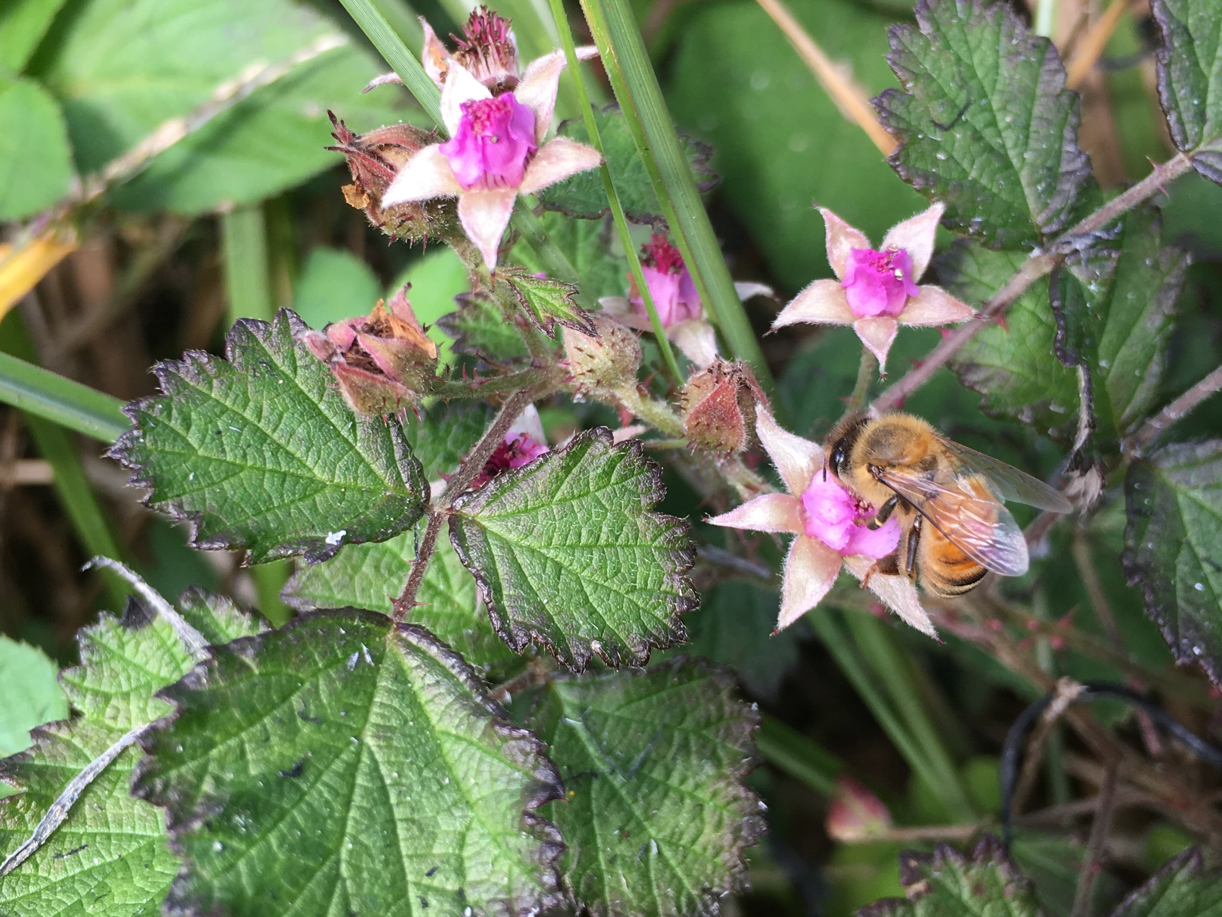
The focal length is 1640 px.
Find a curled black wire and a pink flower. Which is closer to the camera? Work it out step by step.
Curled black wire: at (1194, 745), depth ~ 11.6 cm
Pink flower: at (489, 137), depth ~ 9.2 cm
Depths: 9.2 < 11.6
Closer to the camera: pink flower
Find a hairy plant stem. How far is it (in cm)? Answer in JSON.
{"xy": [1030, 277], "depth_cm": 10.7}
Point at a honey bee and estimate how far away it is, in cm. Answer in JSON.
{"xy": [938, 499], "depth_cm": 10.1}
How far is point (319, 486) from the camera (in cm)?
9.7
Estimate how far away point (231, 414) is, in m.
0.098
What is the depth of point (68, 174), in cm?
14.5
